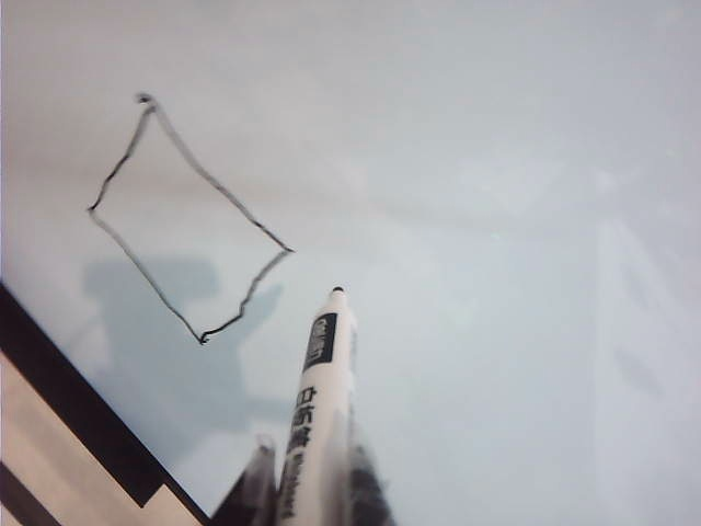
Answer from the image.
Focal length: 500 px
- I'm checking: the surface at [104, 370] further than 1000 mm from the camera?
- No
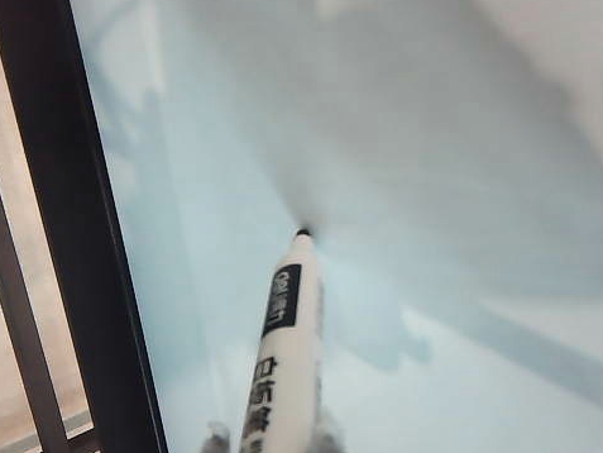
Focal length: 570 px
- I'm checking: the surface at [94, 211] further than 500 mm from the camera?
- No
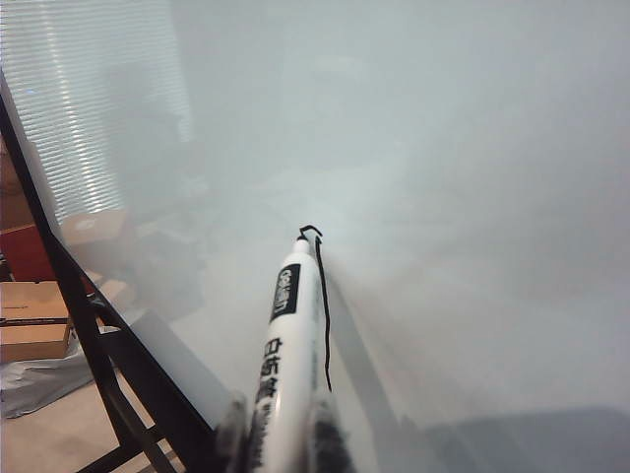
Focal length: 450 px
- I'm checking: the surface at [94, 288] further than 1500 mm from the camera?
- No
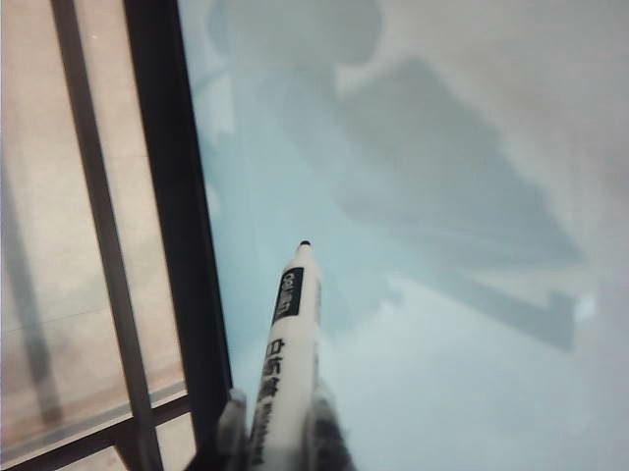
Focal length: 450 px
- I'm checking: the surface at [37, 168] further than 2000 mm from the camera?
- No
